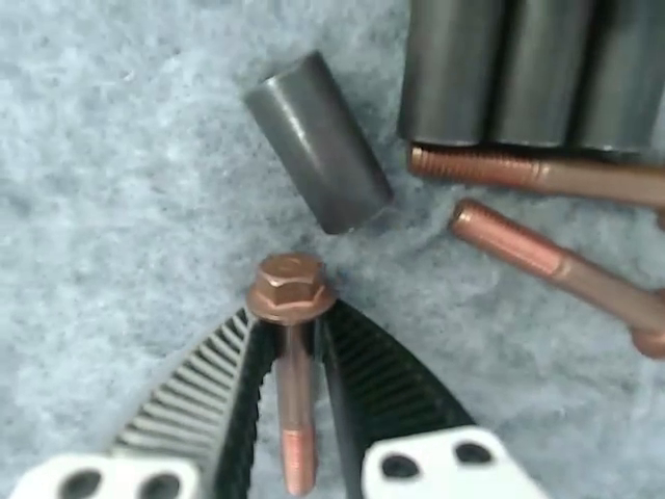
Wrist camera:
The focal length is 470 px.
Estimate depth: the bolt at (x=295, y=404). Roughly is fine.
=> Depth: 12 cm.
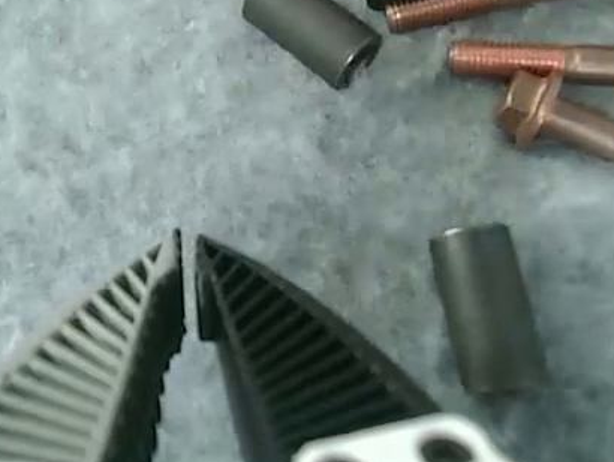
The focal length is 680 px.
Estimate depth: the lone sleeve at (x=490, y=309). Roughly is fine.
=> Depth: 14 cm.
